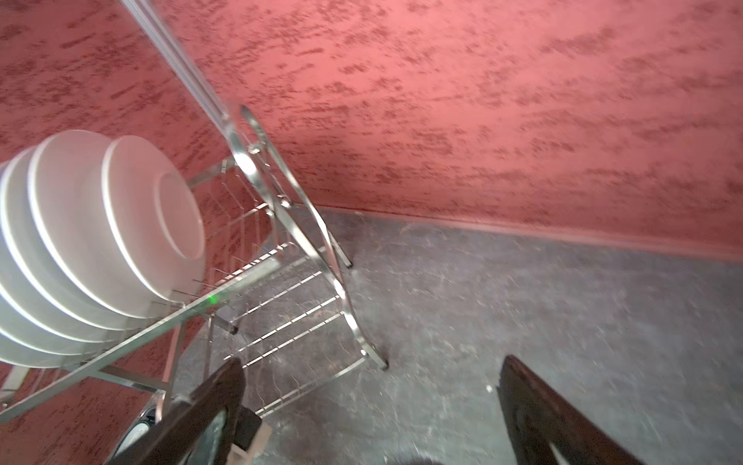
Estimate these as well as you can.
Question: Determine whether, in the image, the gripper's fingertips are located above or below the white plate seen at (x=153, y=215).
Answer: Below

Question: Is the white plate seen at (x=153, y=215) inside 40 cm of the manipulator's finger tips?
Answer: Yes

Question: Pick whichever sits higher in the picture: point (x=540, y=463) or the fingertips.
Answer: The fingertips

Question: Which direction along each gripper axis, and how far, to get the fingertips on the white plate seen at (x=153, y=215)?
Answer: Left: 20.9 cm / down: 2.1 cm / forward: 17.7 cm

